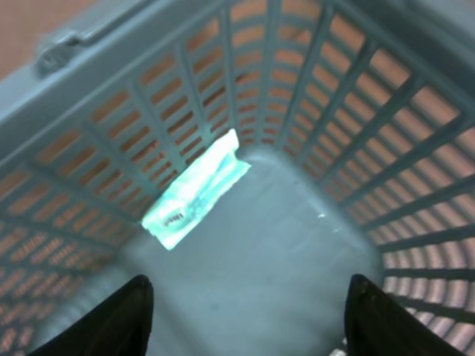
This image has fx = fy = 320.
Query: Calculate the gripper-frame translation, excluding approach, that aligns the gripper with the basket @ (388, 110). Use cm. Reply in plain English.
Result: Lining the jaws up with the basket requires a translation of 9.8 cm right and 1.9 cm up.
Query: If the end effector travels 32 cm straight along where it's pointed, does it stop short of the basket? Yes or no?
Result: No.
